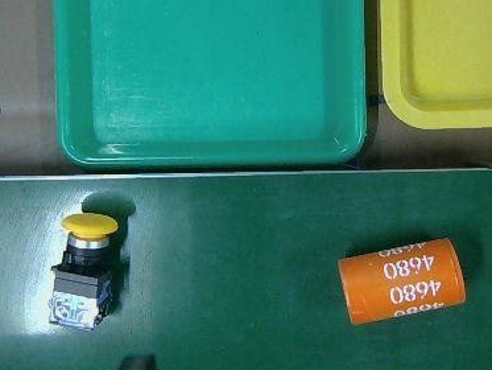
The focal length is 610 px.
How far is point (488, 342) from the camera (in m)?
0.453
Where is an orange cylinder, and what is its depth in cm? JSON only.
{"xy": [406, 279], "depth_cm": 43.0}
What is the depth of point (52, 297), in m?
0.438
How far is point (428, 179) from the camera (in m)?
0.451
